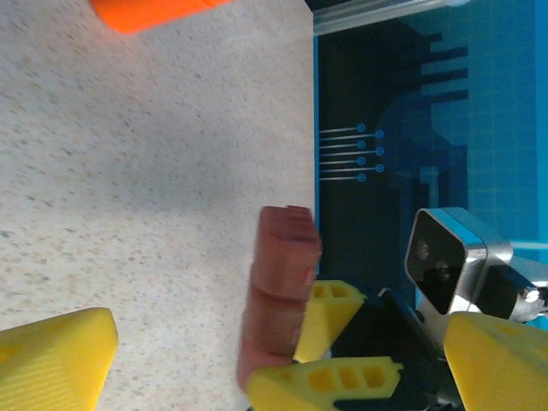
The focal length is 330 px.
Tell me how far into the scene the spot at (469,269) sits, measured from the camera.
around 142mm
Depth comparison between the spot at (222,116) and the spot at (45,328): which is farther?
the spot at (222,116)
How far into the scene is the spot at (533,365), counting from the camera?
around 61mm
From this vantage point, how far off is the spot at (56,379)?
around 71mm
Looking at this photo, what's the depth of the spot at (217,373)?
around 387mm
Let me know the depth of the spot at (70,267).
around 233mm
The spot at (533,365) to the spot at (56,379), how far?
around 96mm
